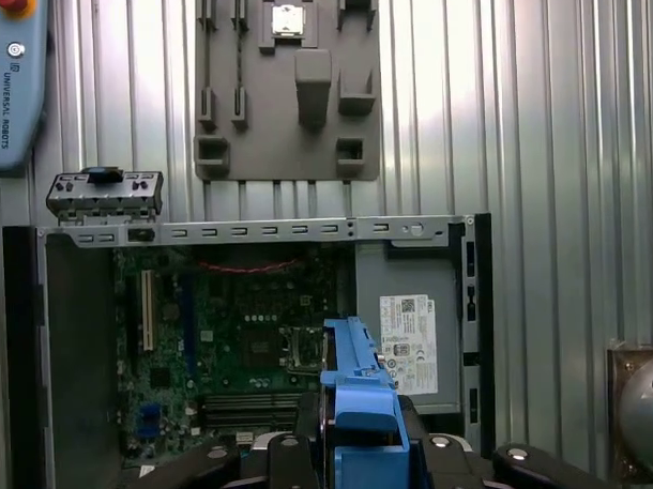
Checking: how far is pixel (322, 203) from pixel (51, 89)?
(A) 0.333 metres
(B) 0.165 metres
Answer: A
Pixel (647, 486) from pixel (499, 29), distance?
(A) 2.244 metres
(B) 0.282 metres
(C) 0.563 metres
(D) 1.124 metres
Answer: C
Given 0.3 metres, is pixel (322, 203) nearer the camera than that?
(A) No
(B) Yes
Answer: A
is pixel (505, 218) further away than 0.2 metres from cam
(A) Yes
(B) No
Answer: A
